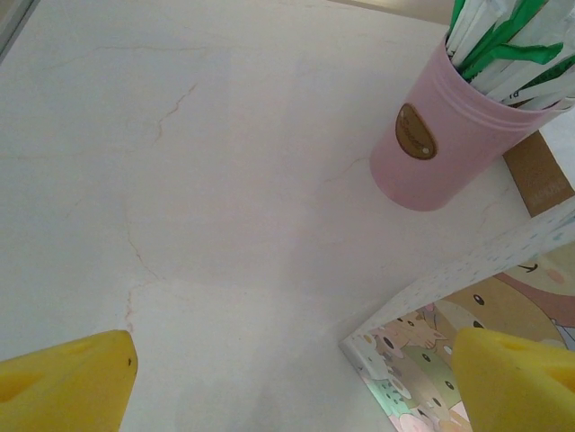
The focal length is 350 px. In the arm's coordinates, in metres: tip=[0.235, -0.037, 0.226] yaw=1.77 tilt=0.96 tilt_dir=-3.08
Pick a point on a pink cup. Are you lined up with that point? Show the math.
Pink cup: pixel (447, 132)
Where the gripper would land if lowered vertically: (243, 386)
Offset right in the picture ≈ 0.150 m
Offset up in the picture ≈ 0.183 m
Picture right, in the arm's axes = (cos(yaw), sin(yaw)) = (cos(1.77), sin(1.77)) = (-0.198, 0.980)
Picture up, in the arm's axes = (-sin(yaw), cos(yaw)) = (-0.980, -0.198)
Move = offset right × picture right + offset up × picture up = 0.150 × (-0.198, 0.980) + 0.183 × (-0.980, -0.198) = (-0.209, 0.111) m
Goal = tip + move = (0.235, -0.037) + (-0.209, 0.111) = (0.026, 0.074) m
Distance to move = √((-0.209)² + 0.111²) = 0.237 m
Lined up (within 0.02 m)? 0.237 ≥ 0.02, so no
